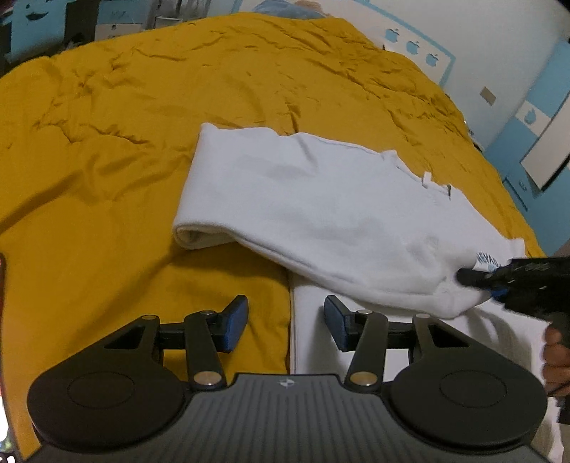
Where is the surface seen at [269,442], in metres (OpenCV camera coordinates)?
(-0.003, 0.041, 0.042)

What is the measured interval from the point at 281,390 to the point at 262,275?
13.0 cm

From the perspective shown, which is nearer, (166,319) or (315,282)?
(166,319)

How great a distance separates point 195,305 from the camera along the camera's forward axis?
0.160 m

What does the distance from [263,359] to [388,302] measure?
105mm

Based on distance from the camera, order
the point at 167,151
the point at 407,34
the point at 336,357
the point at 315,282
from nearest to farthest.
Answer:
the point at 336,357, the point at 315,282, the point at 167,151, the point at 407,34

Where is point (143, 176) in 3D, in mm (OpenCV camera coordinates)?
(-127, -56, 207)

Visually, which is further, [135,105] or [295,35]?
[295,35]

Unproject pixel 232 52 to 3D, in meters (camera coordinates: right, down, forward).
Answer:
(-0.148, -0.508, 0.581)

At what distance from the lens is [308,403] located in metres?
0.055

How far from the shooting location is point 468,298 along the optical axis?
21.6 centimetres

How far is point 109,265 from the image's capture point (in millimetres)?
145

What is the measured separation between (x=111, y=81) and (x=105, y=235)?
297mm

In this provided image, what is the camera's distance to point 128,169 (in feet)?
0.676

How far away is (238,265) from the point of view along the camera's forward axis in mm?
188

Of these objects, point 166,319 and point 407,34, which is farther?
point 407,34

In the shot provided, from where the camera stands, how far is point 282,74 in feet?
1.848

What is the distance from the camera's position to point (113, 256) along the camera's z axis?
152mm

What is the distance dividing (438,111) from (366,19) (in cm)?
81.6

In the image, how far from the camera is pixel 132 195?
195 millimetres

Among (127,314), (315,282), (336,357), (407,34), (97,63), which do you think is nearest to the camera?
(127,314)

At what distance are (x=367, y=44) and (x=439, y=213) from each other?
121.0cm

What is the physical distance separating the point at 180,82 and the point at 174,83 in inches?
0.48
